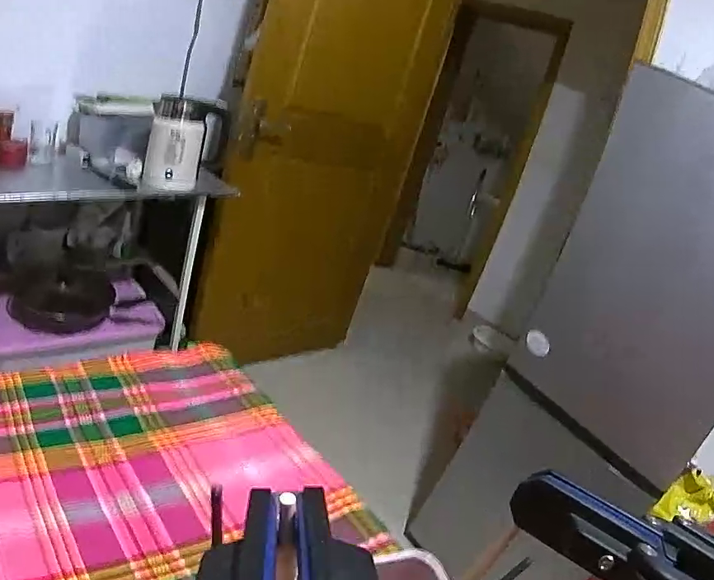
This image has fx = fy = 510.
In terms of depth, which comes first from the camera: the point at 191,484 or the point at 165,390? Reply in plain English.
Answer:
The point at 191,484 is nearer.
Can you tell how far the point at 222,274 is from the camera? Reply in plain English.
Answer:
Looks like 1.6 m.
What depth does the camera see the point at 351,367 at? Reply in plain English.
Answer:
Its depth is about 2.2 m.
How much distance separates the camera from the point at 422,343? Reply in plain English.
Answer:
Around 2.6 m.
What's the camera depth reading for the point at 571,176? Reply in plain English.
Answer:
That's 2.6 m.
Distance of the point at 317,564 from camera < 0.2 m?
Answer:
Yes.
